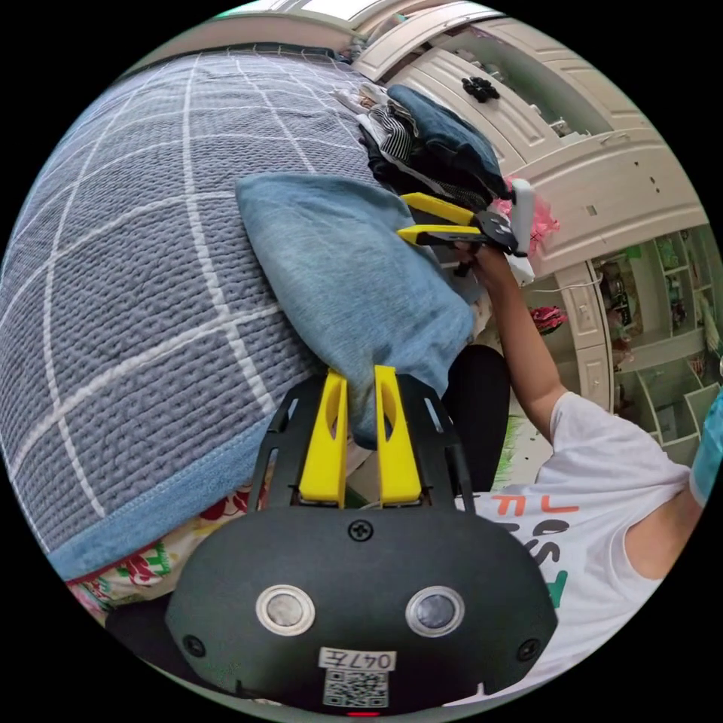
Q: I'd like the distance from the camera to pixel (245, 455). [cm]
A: ~13.2 centimetres
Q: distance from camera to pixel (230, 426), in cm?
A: ~13.3 centimetres
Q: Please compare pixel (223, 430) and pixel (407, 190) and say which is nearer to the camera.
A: pixel (223, 430)
